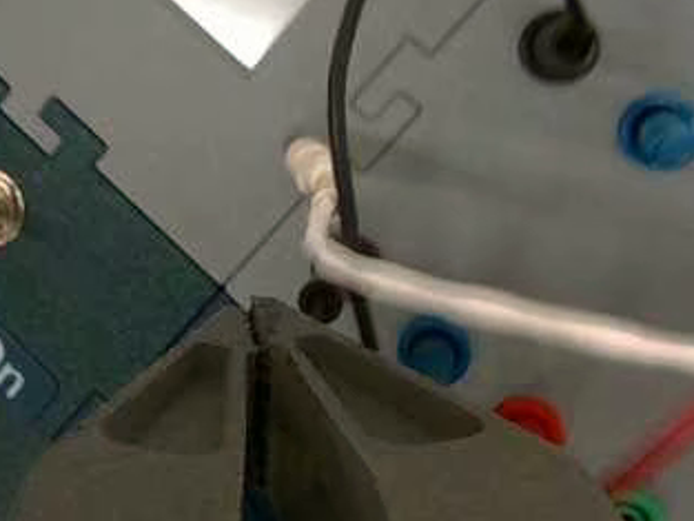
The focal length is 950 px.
Figure out the depth difference between the spot at column 564, row 27 and the closer spot at column 320, row 369
About 0.056 meters.
What is the depth value of the spot at column 296, row 127?
The depth is 0.185 meters.
If I drew a straight line from the spot at column 136, row 111 to the spot at column 564, row 27, how long would it be?
Just about 0.084 meters.
how far apart the spot at column 105, row 120 and the spot at column 553, row 58
About 0.089 meters.
distance camera the spot at column 136, row 111
0.189 meters, roughly.
